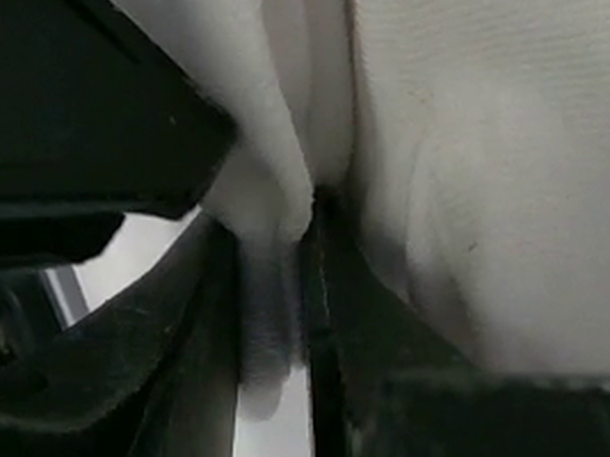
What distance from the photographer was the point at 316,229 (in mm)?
128

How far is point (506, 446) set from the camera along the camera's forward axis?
0.034m

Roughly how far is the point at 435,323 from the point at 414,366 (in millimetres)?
64

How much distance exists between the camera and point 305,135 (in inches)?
5.29

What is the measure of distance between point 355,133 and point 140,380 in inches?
2.82

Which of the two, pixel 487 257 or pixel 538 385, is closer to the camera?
pixel 538 385

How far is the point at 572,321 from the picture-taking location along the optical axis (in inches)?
4.88

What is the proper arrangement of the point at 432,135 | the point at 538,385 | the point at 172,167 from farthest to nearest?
the point at 432,135, the point at 172,167, the point at 538,385

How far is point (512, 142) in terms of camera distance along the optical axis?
0.384ft

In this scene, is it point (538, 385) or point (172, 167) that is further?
point (172, 167)

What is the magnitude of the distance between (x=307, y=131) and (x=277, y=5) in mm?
22

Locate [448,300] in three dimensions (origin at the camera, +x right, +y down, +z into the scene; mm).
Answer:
(22, 11, 140)

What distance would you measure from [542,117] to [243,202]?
4.4 centimetres

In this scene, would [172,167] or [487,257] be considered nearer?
[172,167]

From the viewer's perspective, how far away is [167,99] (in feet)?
0.352

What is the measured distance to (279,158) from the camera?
0.410 ft

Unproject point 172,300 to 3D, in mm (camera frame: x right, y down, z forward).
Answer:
(-14, 8, 100)

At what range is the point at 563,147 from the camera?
0.366 ft

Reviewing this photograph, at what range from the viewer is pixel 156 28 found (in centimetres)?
12.4

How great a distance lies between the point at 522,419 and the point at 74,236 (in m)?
0.104

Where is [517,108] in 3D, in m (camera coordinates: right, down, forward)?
(0.027, -0.015, 0.114)

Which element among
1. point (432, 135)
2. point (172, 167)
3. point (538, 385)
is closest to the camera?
point (538, 385)

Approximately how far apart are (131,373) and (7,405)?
0.011 metres
